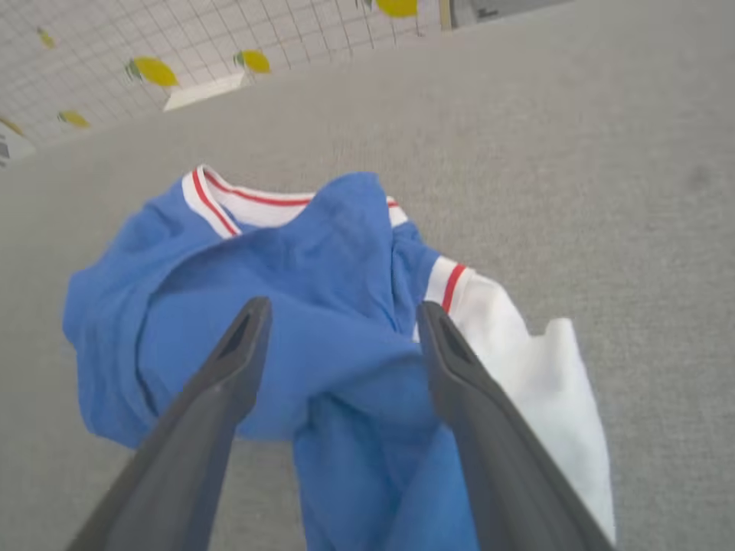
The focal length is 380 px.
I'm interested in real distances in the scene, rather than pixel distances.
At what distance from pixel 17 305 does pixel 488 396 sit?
39.2cm

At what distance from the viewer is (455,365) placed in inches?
3.43

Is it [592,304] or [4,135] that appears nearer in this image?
[592,304]

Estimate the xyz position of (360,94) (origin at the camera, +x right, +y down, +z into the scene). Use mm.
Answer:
(-6, -156, 323)

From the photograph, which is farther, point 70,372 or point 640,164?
point 70,372

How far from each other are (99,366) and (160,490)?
0.167 metres

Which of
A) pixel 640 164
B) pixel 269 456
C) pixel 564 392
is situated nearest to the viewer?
pixel 564 392

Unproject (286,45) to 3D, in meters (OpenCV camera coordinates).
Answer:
(-0.179, -0.515, 0.820)

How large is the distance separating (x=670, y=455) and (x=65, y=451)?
0.322 m

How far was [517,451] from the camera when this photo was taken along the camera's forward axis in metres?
0.069

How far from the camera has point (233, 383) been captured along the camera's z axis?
0.078 meters

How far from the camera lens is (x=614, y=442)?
0.530ft

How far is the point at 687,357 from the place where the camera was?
0.567 ft

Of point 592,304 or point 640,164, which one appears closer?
point 592,304

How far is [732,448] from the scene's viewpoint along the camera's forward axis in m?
0.155

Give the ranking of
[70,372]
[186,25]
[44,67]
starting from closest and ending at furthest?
[70,372]
[186,25]
[44,67]

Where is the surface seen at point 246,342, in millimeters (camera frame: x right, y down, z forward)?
(-29, 16, 88)

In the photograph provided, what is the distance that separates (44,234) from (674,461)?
0.488m

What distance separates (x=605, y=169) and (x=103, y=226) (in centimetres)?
38.1

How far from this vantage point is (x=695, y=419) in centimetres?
16.2

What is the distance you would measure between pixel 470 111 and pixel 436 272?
0.146 meters

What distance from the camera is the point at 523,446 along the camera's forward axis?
7.0 centimetres

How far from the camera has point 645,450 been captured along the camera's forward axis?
0.522ft
